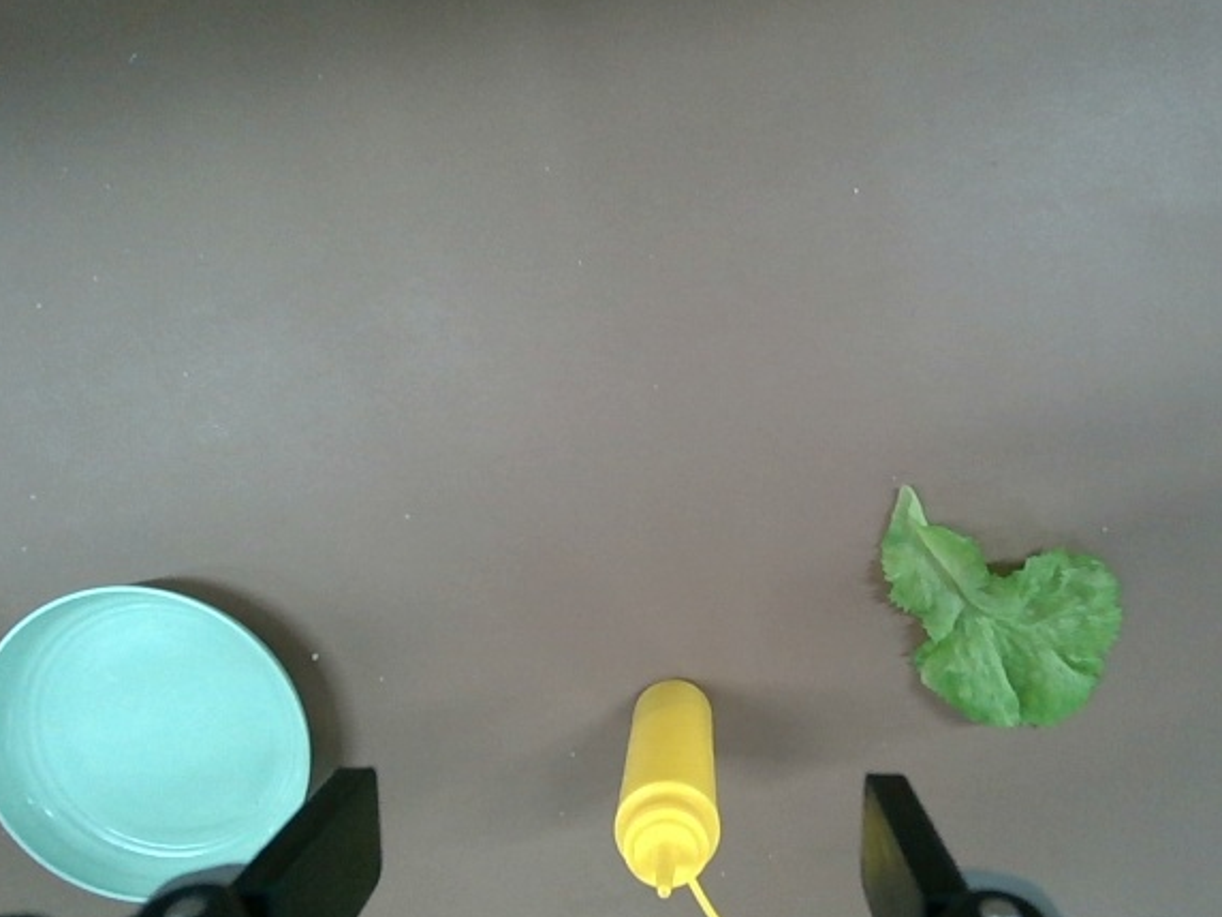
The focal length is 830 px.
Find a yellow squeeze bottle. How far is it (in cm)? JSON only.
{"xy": [665, 817], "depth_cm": 36.1}
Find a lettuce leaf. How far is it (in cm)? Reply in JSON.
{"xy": [1015, 648], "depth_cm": 48.9}
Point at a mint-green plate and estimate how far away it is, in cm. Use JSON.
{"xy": [152, 749], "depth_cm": 50.7}
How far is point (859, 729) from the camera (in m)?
0.51
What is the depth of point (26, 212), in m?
0.47
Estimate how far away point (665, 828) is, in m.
0.36
